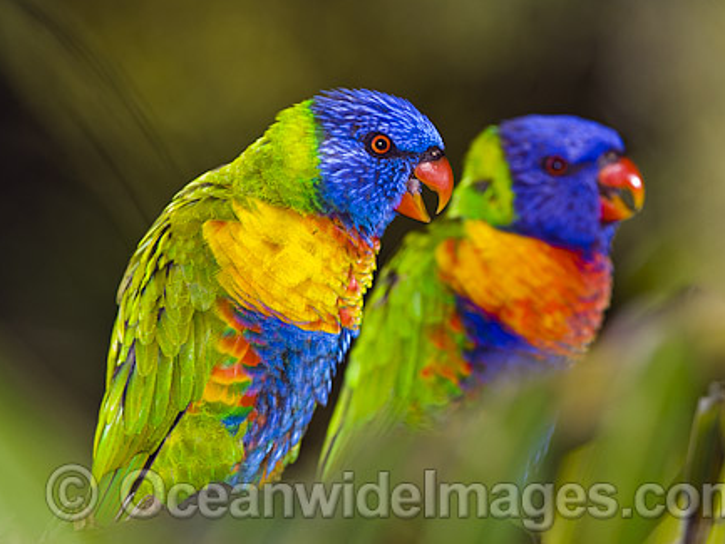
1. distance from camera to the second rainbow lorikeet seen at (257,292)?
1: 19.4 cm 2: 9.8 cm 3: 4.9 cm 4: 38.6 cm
4
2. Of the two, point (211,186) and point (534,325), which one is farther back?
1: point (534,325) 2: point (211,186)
1
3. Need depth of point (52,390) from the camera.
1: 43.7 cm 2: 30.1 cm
1
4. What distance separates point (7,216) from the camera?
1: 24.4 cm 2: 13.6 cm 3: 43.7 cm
3
